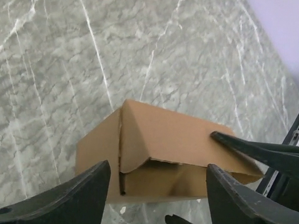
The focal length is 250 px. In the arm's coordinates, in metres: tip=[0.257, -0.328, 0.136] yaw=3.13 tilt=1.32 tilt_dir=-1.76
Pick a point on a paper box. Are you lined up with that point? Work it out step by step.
Paper box: at (156, 152)
Going straight down, the gripper lands at: (157, 168)
Gap right in the image ≈ -0.004 m
Gap up in the image ≈ 0.007 m
Image right, in the arm's axes = (cos(yaw), sin(yaw)) = (cos(3.13), sin(3.13)) = (-1.000, 0.012)
Image up, in the arm's axes = (-sin(yaw), cos(yaw)) = (-0.012, -1.000)
Move = gap right * image right + gap up * image up = -0.004 * (-1.000, 0.012) + 0.007 * (-0.012, -1.000) = (0.004, -0.007) m
Goal = tip + move = (0.257, -0.328) + (0.004, -0.007) = (0.261, -0.335) m
Length of the move = sqrt(0.004^2 + (-0.007)^2) = 0.008 m
Lined up (within 0.02 m)? 0.008 < 0.02, so yes
